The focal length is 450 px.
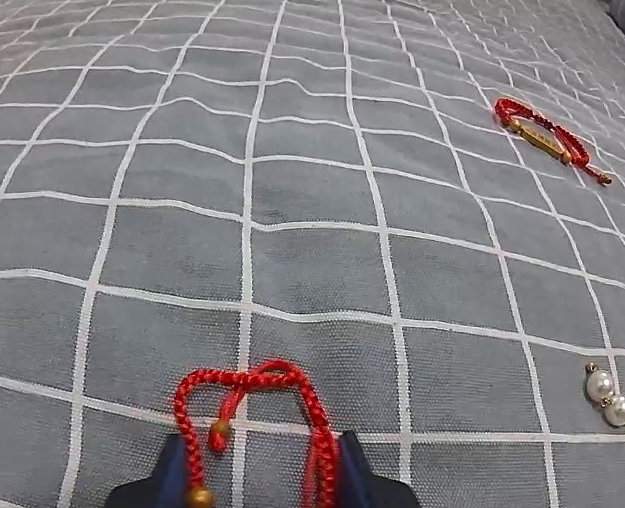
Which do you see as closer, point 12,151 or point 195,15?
point 12,151

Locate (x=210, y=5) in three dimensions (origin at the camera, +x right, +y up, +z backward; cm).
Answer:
(-7.7, 21.3, -33.1)

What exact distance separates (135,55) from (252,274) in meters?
0.184

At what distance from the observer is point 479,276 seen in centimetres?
16.2

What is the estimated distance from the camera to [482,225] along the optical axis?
0.181 meters

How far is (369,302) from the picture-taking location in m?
0.144

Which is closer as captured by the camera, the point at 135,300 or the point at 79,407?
the point at 79,407

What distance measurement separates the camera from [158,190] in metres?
0.160

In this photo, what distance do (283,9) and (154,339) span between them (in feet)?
1.083

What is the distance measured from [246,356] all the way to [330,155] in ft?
0.338

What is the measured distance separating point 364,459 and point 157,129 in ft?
0.522

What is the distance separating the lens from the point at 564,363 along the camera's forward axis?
14.5cm

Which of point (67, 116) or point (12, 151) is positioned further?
point (67, 116)

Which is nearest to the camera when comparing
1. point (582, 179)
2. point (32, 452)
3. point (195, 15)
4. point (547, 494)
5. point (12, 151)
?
point (32, 452)

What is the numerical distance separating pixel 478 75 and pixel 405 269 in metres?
0.251

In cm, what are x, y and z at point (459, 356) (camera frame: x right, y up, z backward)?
(4.8, -3.1, -13.8)

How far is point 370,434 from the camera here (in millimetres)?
118

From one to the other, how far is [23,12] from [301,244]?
15.19 inches

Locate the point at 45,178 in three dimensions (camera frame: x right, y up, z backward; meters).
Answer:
(-0.104, 0.034, -0.155)

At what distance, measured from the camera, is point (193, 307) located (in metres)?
0.132

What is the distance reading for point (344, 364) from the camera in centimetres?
12.9

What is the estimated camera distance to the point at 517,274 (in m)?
0.167

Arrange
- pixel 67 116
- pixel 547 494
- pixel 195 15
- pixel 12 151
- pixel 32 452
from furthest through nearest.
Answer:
pixel 195 15 > pixel 67 116 > pixel 12 151 > pixel 547 494 > pixel 32 452
